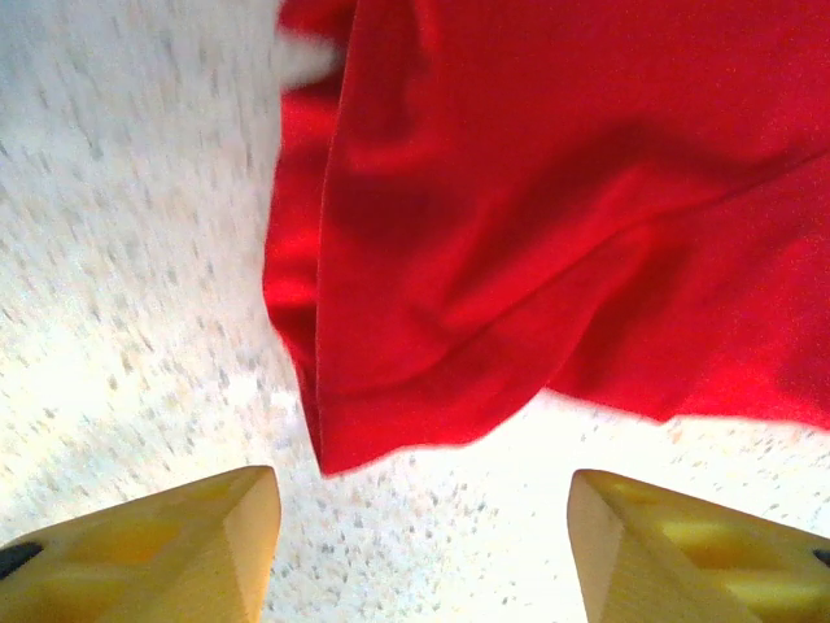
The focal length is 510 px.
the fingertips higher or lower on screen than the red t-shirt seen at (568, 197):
lower
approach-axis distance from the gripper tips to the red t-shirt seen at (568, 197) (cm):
9.2
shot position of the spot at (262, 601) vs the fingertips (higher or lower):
lower
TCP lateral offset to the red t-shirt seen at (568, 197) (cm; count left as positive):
-4.6
